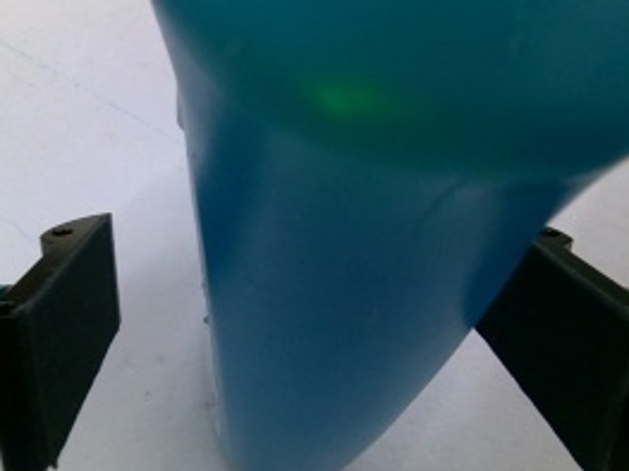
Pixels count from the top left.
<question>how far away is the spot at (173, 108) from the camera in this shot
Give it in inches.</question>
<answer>9 in</answer>
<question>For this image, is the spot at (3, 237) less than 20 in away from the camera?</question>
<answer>yes</answer>
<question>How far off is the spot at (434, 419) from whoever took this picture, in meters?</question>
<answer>0.18 m</answer>
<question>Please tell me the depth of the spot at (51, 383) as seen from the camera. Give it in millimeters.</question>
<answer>71 mm</answer>
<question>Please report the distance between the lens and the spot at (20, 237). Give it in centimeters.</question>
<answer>19 cm</answer>
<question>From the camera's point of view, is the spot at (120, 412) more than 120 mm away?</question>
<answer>yes</answer>
